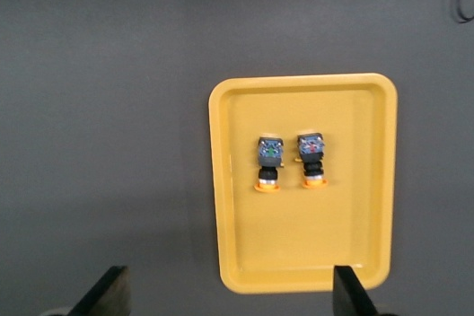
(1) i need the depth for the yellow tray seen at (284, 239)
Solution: Roughly 56.4 cm.
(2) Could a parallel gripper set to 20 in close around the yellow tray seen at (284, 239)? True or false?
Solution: true
